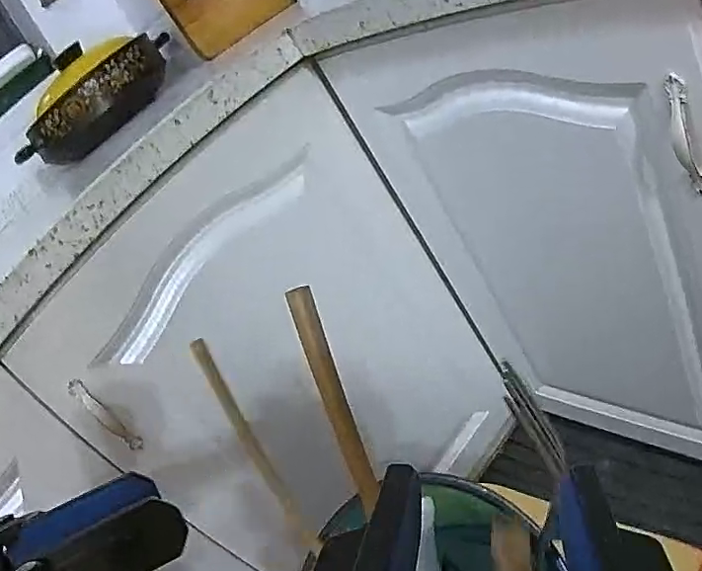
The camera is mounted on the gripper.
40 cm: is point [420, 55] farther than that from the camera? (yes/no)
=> yes
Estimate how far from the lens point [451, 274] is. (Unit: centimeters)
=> 83.6 cm
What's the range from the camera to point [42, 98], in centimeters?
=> 84.9 cm
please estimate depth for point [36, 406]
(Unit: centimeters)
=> 54.6 cm
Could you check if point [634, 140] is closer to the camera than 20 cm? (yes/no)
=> no
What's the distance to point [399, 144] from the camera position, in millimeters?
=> 693 mm
